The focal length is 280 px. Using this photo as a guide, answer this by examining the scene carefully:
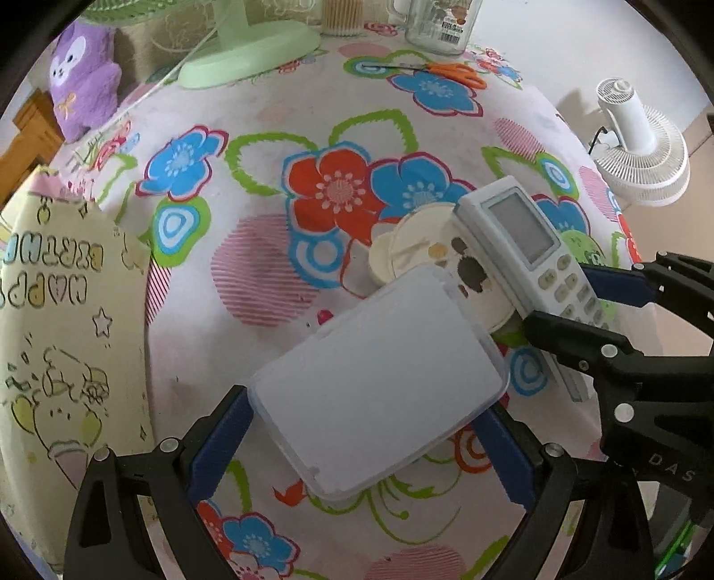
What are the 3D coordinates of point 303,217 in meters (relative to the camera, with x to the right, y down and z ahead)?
(-0.030, -0.050, 0.137)

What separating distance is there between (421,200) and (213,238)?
0.385 feet

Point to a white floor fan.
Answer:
(643, 147)

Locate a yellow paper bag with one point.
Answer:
(57, 335)

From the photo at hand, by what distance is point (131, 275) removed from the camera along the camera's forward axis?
10.7 centimetres

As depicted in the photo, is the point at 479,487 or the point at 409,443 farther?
the point at 479,487

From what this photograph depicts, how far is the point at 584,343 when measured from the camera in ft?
0.26

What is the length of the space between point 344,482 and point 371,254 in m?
0.10

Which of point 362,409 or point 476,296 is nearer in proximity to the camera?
point 362,409

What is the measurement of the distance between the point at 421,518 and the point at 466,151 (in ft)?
0.73

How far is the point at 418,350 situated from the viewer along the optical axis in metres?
0.09

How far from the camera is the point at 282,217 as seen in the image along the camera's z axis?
0.14 meters

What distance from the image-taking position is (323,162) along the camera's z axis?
14.7 centimetres

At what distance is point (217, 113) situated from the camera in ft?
0.52

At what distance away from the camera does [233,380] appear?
4.57 inches

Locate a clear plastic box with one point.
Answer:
(379, 384)

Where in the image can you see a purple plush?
(85, 75)

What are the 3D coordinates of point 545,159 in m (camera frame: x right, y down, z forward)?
(0.157, -0.129, 0.166)

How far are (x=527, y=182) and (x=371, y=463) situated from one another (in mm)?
200

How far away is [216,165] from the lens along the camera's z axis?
0.14 metres

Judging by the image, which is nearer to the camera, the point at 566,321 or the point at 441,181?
the point at 566,321
